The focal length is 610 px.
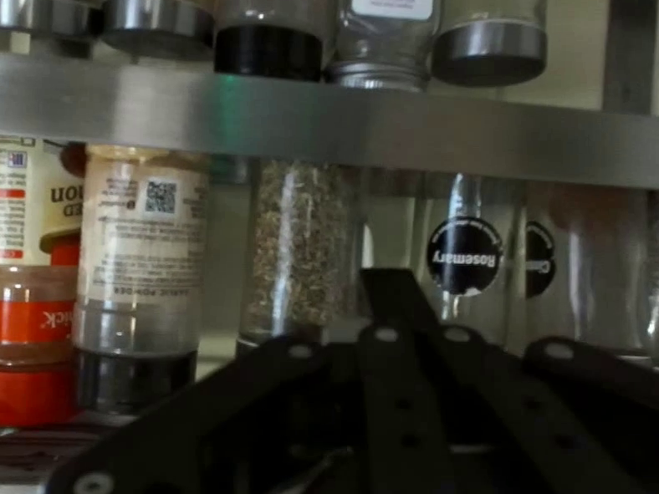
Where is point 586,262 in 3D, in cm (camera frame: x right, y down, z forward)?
(9.6, 0.6, 24.3)

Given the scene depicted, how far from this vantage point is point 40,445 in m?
0.228

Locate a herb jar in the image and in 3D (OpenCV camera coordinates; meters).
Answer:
(293, 249), at (-0.012, 0.001, 0.204)

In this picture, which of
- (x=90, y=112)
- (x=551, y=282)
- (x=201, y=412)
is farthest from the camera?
(x=551, y=282)

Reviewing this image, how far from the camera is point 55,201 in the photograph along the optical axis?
8.20 inches

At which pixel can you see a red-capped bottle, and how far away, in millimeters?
(19, 318), 210 millimeters

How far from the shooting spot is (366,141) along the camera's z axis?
0.196 metres

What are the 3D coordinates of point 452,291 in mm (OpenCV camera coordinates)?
(48, 18, 250)

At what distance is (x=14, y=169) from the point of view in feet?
0.665

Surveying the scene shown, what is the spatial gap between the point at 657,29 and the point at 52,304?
304 millimetres

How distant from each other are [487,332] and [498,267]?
27 millimetres

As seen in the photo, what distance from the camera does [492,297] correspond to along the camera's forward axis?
25.2cm

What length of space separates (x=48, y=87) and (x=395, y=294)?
11.7 cm

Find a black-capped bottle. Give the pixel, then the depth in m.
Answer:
(140, 267), 0.197 m

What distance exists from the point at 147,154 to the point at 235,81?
0.039 m

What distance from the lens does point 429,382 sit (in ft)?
0.348

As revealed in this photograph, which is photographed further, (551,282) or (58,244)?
(551,282)

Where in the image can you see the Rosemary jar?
[472,211]

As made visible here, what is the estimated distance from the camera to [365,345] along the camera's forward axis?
12.4cm

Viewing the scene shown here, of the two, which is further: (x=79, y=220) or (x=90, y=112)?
(x=79, y=220)

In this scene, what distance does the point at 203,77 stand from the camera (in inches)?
7.25

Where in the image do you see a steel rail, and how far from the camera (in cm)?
(318, 115), 19.3 cm
